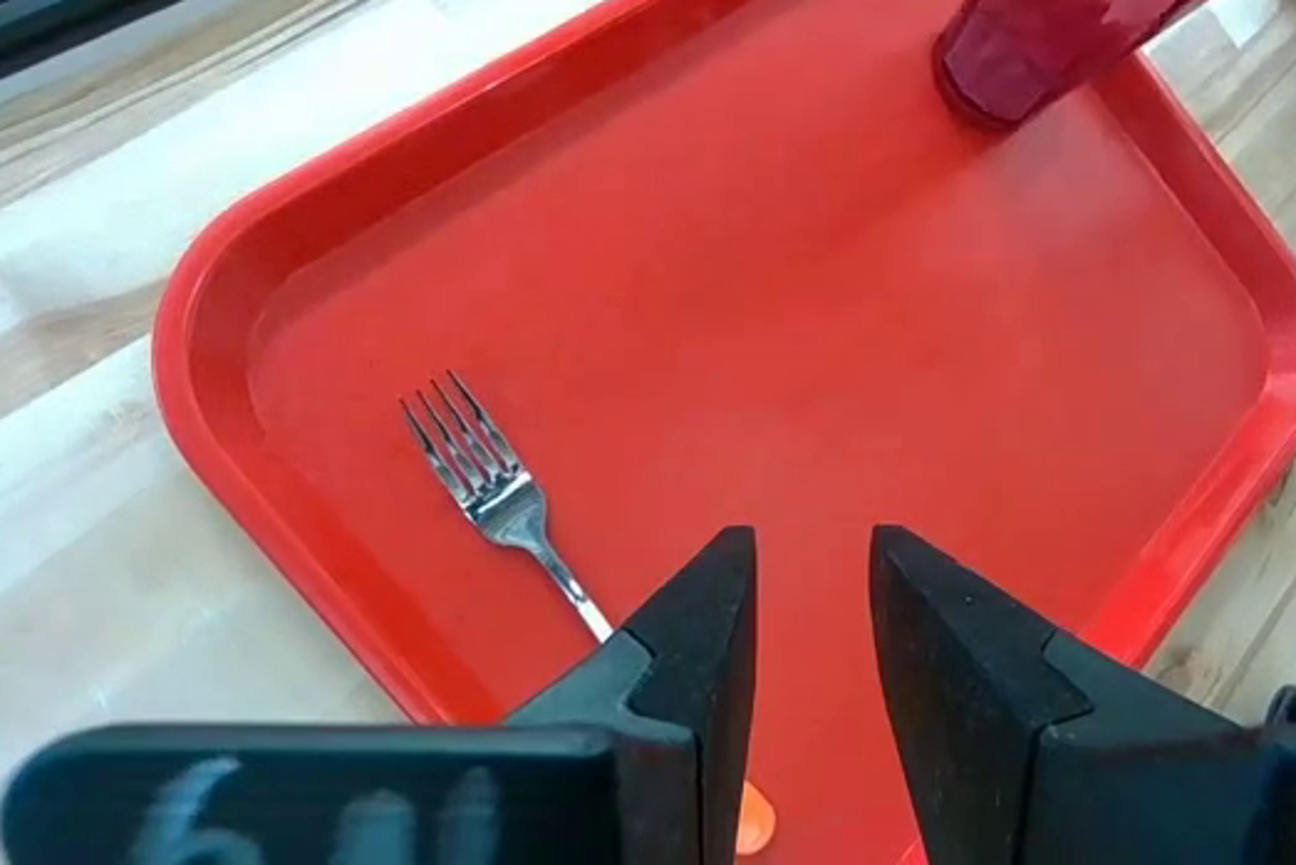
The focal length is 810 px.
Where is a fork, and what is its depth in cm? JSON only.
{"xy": [477, 464], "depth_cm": 28.4}
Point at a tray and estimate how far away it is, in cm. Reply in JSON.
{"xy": [811, 311], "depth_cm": 34.3}
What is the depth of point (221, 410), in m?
0.250
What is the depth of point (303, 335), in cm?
27.5
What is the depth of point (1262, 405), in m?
0.419
